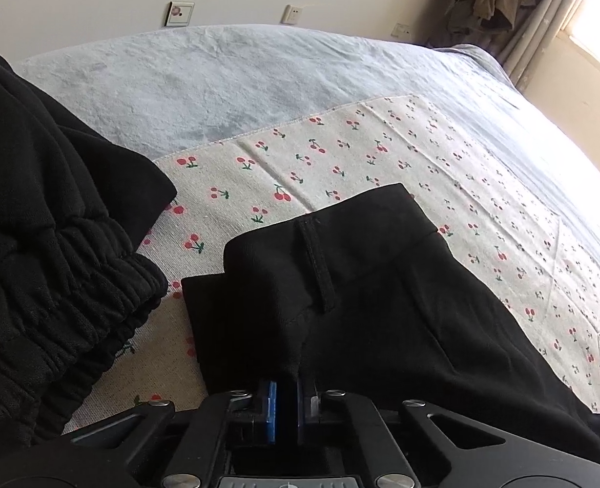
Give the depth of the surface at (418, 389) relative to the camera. 15.7 centimeters
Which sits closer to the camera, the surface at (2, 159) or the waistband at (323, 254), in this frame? The surface at (2, 159)
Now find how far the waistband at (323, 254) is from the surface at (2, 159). 15.6 centimeters
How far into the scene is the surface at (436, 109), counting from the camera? 50.6 centimeters
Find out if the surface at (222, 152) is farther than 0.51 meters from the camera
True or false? False
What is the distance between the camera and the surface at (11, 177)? 10.9 centimeters
